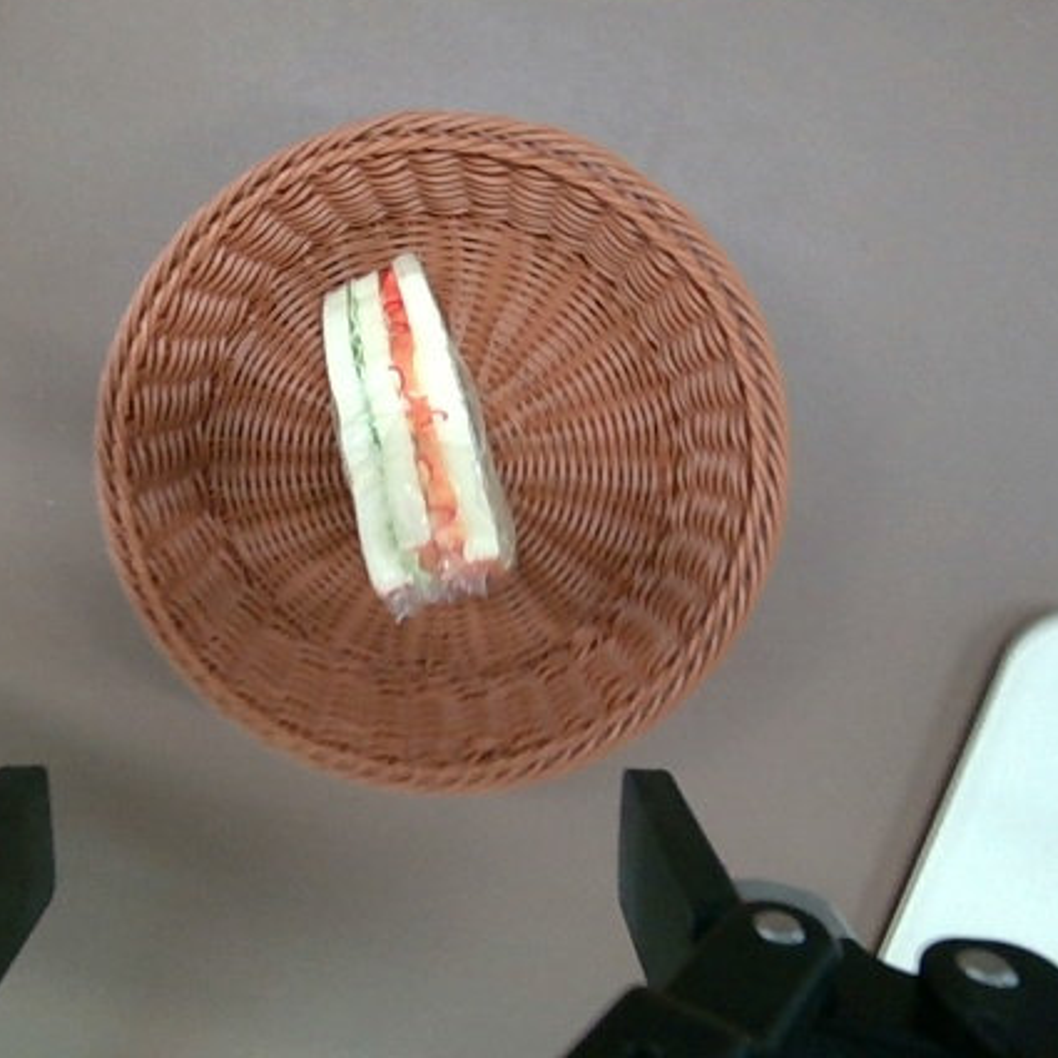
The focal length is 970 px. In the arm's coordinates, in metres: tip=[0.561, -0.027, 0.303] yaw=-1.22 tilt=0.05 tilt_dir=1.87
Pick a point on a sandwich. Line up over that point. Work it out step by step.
Sandwich: at (416, 431)
Where the gripper would land: (402, 539)
Error right in the picture ≈ 0.004 m
Error up in the picture ≈ 0.035 m
Picture right, in the arm's axes = (cos(yaw), sin(yaw)) = (cos(-1.22), sin(-1.22)) = (0.344, -0.939)
Picture up, in the arm's axes = (-sin(yaw), cos(yaw)) = (0.939, 0.344)
Move = error right × picture right + error up × picture up = 0.004 × (0.344, -0.939) + 0.035 × (0.939, 0.344) = (0.034, 0.008) m
Goal = tip + move = (0.561, -0.027) + (0.034, 0.008) = (0.595, -0.019) m
Distance to move = √(0.034² + 0.008²) = 0.035 m
Lined up already (within 0.02 m)? 0.035 ≥ 0.02, so no
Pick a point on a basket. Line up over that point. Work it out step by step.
Basket: at (688, 359)
Where the gripper would land: (402, 539)
Error right in the picture ≈ 0.120 m
Error up in the picture ≈ 0.056 m
Picture right, in the arm's axes = (cos(yaw), sin(yaw)) = (cos(-1.22), sin(-1.22)) = (0.344, -0.939)
Picture up, in the arm's axes = (-sin(yaw), cos(yaw)) = (0.939, 0.344)
Move = error right × picture right + error up × picture up = 0.120 × (0.344, -0.939) + 0.056 × (0.939, 0.344) = (0.094, -0.093) m
Goal = tip + move = (0.561, -0.027) + (0.094, -0.093) = (0.655, -0.120) m
Distance to move = √(0.094² + (-0.093)²) = 0.132 m
Lined up already (within 0.02 m)? 0.132 ≥ 0.02, so no
